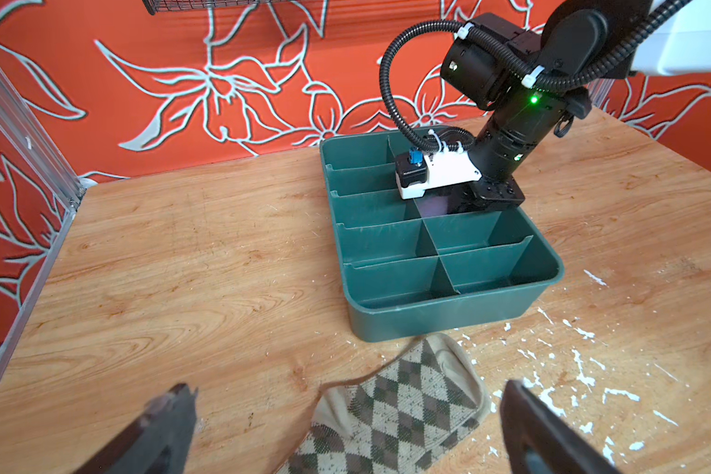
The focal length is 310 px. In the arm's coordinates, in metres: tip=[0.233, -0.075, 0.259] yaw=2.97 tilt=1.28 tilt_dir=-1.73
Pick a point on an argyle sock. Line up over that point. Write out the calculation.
Argyle sock: at (386, 419)
Spot straight below the gripper: below the picture
Error right in the picture ≈ 0.040 m
Error up in the picture ≈ 0.062 m
Picture right, in the arm's axes = (cos(yaw), sin(yaw)) = (cos(2.97), sin(2.97)) = (-0.985, 0.171)
Picture up, in the arm's axes = (-sin(yaw), cos(yaw)) = (-0.171, -0.985)
Move = error right * picture right + error up * picture up = 0.040 * (-0.985, 0.171) + 0.062 * (-0.171, -0.985) = (-0.050, -0.054) m
Goal = tip + move = (0.233, -0.075) + (-0.050, -0.054) = (0.183, -0.129) m
Distance to move = sqrt((-0.050)^2 + (-0.054)^2) = 0.074 m
Lined up already (within 0.02 m)? 0.074 >= 0.02, so no
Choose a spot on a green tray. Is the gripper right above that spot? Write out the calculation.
Green tray: at (444, 308)
Spot straight below the gripper: below the picture
Error right in the picture ≈ 0.104 m
Error up in the picture ≈ 0.141 m
Picture right, in the arm's axes = (cos(yaw), sin(yaw)) = (cos(2.97), sin(2.97)) = (-0.985, 0.171)
Picture up, in the arm's axes = (-sin(yaw), cos(yaw)) = (-0.171, -0.985)
Move = error right * picture right + error up * picture up = 0.104 * (-0.985, 0.171) + 0.141 * (-0.171, -0.985) = (-0.127, -0.121) m
Goal = tip + move = (0.233, -0.075) + (-0.127, -0.121) = (0.106, -0.196) m
Distance to move = sqrt((-0.127)^2 + (-0.121)^2) = 0.175 m
Lined up (within 0.02 m)? 0.175 >= 0.02, so no
